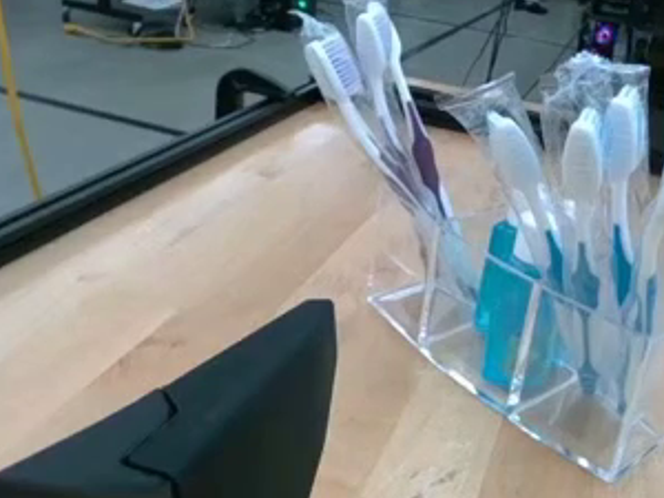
[INFO] closest to lens, the spot at pixel (x=74, y=410) or the spot at pixel (x=56, y=1): spot at pixel (x=74, y=410)
[INFO] closest to lens, the spot at pixel (x=87, y=89) or the spot at pixel (x=353, y=395): spot at pixel (x=353, y=395)
[INFO] closest to lens, the spot at pixel (x=202, y=65) or the spot at pixel (x=587, y=313): spot at pixel (x=587, y=313)
